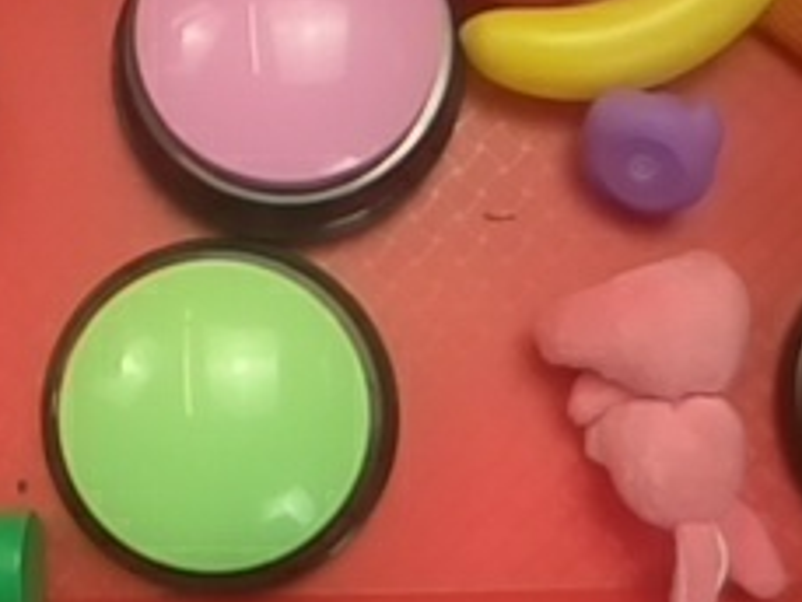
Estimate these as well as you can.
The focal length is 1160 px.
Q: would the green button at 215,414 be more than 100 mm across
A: No.
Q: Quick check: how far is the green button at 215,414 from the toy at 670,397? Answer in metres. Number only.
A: 0.103
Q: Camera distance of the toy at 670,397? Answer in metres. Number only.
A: 0.262
